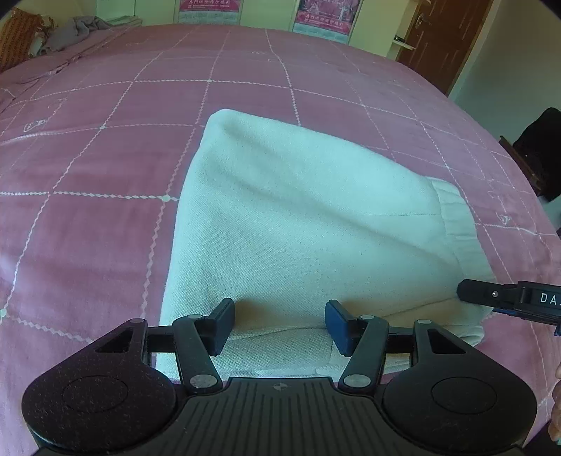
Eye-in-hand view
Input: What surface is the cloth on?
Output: It is on a purple quilted cover, like a bedspread.
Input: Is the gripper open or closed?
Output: Open
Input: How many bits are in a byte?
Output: Eight bits
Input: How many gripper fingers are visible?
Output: Two
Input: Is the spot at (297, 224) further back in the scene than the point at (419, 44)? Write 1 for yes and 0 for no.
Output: 0
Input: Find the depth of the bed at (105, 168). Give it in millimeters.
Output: Approx. 251 mm
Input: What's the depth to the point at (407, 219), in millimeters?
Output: Approx. 217 mm
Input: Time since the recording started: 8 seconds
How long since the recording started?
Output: 8 seconds
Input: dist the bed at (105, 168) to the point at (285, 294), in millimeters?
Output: Approx. 256 mm
